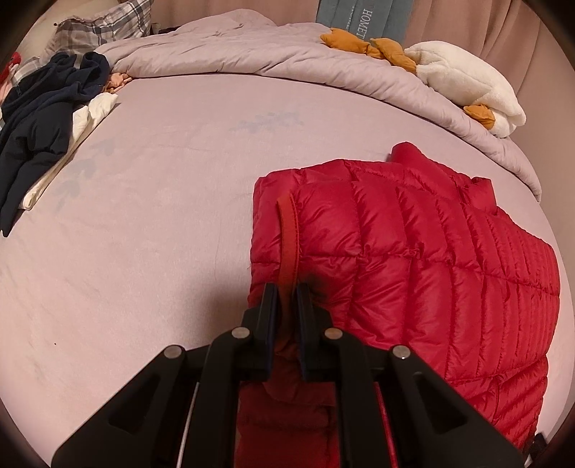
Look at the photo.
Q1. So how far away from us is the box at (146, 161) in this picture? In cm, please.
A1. not in the image

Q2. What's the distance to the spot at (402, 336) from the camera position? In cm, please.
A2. approx. 10.2cm

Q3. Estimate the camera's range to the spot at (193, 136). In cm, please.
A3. approx. 24.7cm

